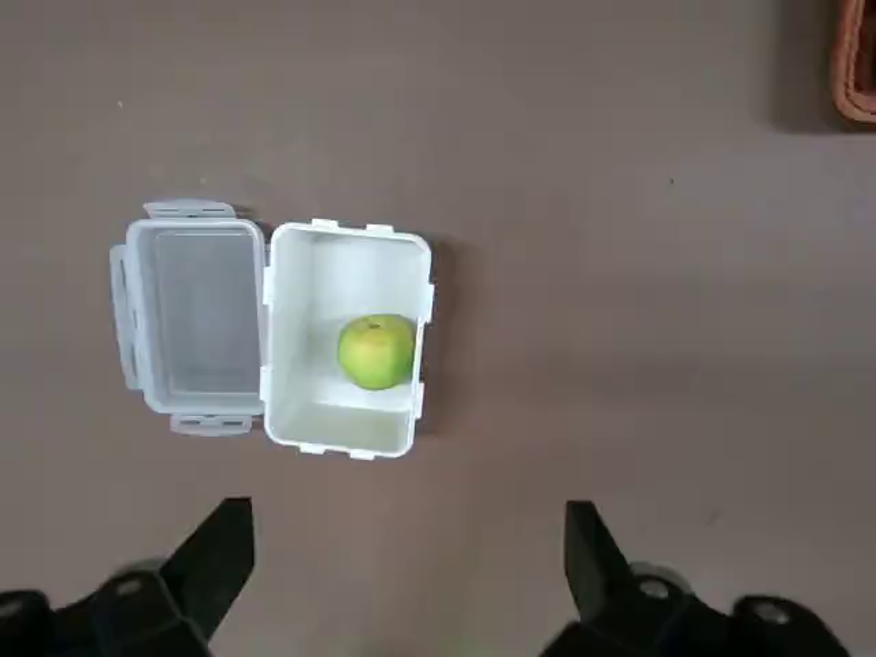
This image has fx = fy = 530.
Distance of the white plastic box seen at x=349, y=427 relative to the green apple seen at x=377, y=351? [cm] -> 12 centimeters.
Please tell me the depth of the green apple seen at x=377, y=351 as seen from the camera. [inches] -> 20 inches.
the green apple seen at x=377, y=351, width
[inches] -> 3 inches.
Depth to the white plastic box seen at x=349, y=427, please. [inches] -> 23 inches.
